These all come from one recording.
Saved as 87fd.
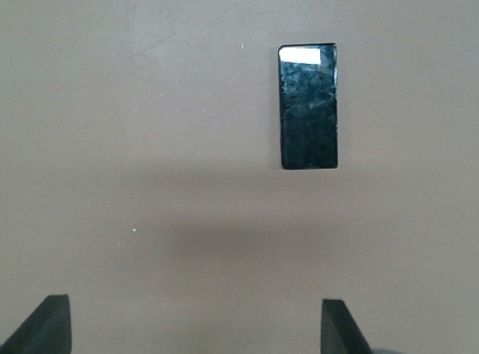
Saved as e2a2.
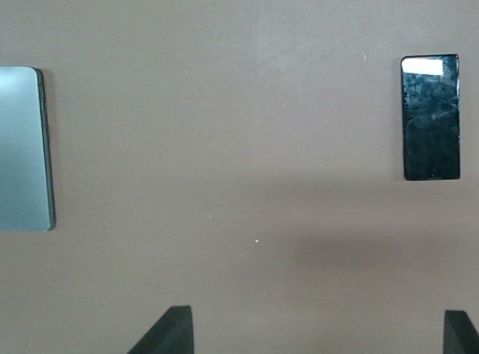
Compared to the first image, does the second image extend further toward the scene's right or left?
Left.

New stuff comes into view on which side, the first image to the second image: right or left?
Left.

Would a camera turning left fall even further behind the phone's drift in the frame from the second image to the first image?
No.

